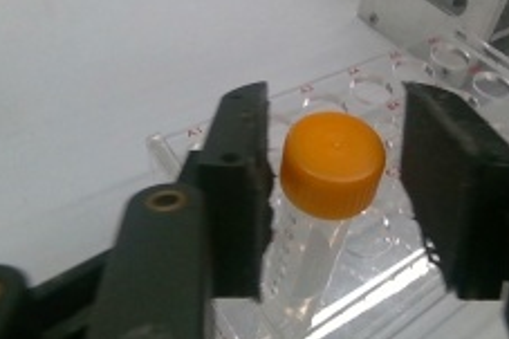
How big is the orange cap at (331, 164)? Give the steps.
Actual span ≈ 1.9 cm
Endpoints: (314, 216), (347, 116)
Span in the image = √((347 − 314)² + (216 − 116)²) = 105 px
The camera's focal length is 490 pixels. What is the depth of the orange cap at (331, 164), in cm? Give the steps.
Distance from the camera = focal length × actual span ÷ span in the image = 490 × 1.9 ÷ 105 = 8.9 cm
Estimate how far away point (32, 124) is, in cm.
25.7
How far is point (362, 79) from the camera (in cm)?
20.0
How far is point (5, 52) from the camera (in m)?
0.30
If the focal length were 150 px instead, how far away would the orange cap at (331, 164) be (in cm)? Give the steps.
Distance from the camera = focal length × actual span ÷ span in the image = 150 × 1.9 ÷ 105 = 2.7 cm
